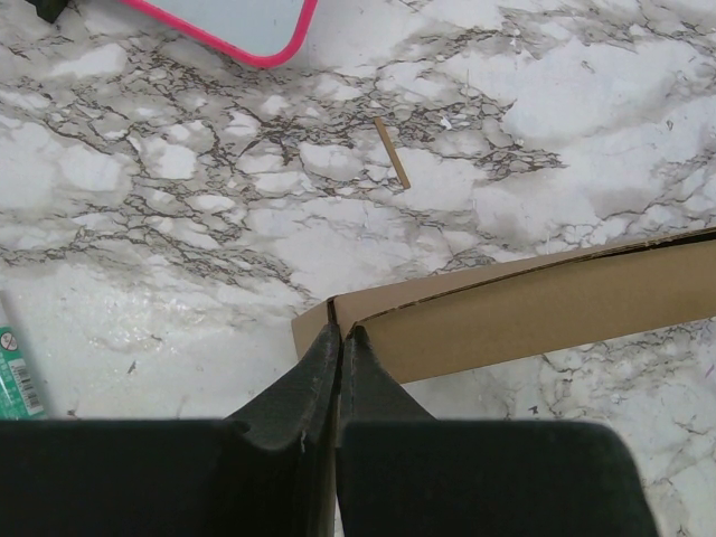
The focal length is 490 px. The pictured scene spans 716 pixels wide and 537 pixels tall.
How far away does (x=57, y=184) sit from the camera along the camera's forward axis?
10.43 inches

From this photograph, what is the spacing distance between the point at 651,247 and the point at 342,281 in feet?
0.538

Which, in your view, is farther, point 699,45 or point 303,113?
point 699,45

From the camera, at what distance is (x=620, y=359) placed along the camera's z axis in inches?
12.74

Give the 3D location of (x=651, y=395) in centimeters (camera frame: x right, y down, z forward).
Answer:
(20.2, 8.7, 32.5)

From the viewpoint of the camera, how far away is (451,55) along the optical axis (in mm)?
330

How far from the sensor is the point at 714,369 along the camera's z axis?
33.9 cm

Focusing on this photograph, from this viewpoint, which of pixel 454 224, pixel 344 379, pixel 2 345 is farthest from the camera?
pixel 454 224

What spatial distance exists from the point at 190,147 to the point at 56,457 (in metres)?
0.275

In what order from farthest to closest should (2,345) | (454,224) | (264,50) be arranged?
(454,224), (264,50), (2,345)

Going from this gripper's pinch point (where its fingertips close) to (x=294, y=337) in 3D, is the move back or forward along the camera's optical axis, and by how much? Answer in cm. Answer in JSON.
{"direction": "forward", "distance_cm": 11.5}

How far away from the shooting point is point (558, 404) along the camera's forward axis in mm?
309

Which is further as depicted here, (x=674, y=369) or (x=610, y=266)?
(x=674, y=369)

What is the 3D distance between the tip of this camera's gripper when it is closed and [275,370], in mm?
138

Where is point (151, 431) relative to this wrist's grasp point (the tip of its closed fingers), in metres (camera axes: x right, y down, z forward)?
(-0.010, -0.009, -0.115)

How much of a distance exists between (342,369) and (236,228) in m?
0.192

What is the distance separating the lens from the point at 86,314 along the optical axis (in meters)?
0.258

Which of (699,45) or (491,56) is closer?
(491,56)

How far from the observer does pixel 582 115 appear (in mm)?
347

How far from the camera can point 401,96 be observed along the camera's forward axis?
317 mm

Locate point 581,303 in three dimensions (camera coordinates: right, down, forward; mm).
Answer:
(80, 13, 171)

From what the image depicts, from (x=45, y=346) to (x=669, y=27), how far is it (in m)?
0.488

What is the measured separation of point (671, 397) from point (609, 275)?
21.7 cm

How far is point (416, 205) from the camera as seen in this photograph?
0.308m

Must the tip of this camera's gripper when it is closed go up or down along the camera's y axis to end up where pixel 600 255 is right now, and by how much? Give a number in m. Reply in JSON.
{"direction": "up", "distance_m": 0.025}

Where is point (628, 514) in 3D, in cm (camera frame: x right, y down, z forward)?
(1.7, 1.5, 3.0)

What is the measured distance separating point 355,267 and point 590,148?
19.6 centimetres
